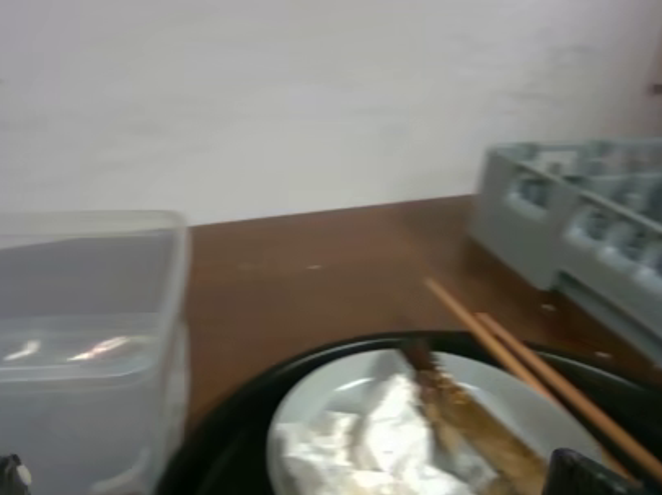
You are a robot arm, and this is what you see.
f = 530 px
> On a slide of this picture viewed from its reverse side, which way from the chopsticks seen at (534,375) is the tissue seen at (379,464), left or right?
right
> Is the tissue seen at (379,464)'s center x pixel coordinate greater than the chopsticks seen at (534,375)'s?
no
